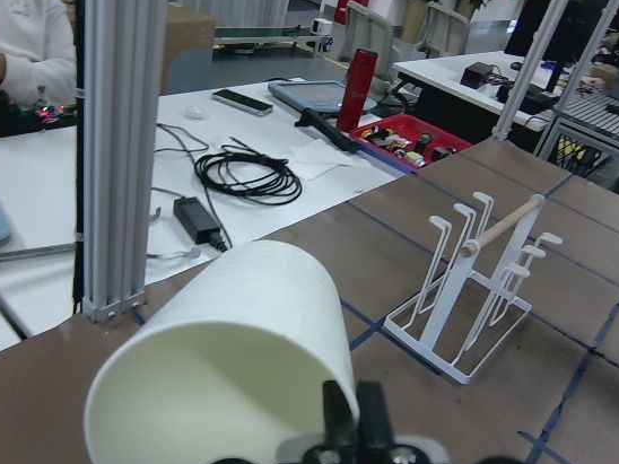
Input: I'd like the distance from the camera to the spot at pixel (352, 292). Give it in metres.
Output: 0.764
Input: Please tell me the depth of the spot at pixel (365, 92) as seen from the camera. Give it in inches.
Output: 56.1
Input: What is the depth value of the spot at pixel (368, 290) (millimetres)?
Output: 778
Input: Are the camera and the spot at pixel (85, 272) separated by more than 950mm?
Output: Nope.
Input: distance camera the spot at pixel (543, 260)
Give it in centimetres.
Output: 96.4
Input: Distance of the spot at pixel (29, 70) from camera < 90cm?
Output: Nope.
